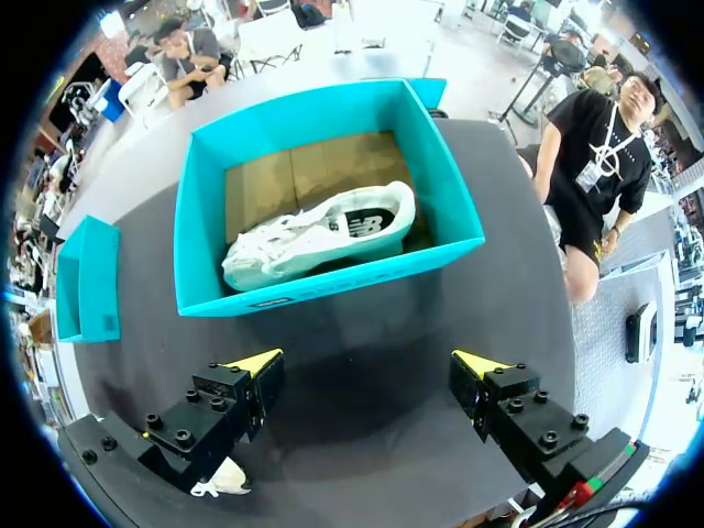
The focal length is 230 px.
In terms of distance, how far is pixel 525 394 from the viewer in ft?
0.199

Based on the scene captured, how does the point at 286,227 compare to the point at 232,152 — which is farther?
the point at 232,152

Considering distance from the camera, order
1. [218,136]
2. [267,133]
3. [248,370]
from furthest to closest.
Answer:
[267,133] → [218,136] → [248,370]

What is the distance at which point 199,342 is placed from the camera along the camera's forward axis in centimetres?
32.8

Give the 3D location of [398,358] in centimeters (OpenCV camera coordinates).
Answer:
(4.9, 13.9, 34.6)

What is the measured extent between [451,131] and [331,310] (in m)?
0.460

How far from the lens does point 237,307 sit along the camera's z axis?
25.2 centimetres

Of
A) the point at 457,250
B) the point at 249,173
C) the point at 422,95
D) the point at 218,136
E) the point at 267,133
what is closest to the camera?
the point at 457,250

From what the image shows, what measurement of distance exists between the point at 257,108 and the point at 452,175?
0.313 m

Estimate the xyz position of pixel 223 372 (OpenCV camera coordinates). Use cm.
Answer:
(-5.6, 3.9, 7.1)

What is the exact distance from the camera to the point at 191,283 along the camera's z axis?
0.238 m

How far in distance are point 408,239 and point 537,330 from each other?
0.324 m

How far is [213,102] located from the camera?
4.003 ft

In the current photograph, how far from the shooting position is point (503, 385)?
0.062 m

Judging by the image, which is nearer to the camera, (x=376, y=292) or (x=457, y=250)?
(x=457, y=250)

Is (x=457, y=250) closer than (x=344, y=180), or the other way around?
(x=457, y=250)

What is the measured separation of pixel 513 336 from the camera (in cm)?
36.0

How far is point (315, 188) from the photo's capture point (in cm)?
38.2

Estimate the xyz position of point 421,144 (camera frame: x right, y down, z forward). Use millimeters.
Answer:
(83, -195, 314)

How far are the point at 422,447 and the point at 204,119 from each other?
7.338 ft

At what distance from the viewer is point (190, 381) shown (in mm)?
312

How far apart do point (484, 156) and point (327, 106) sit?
34.9 centimetres

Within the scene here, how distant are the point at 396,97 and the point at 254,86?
1.788 metres
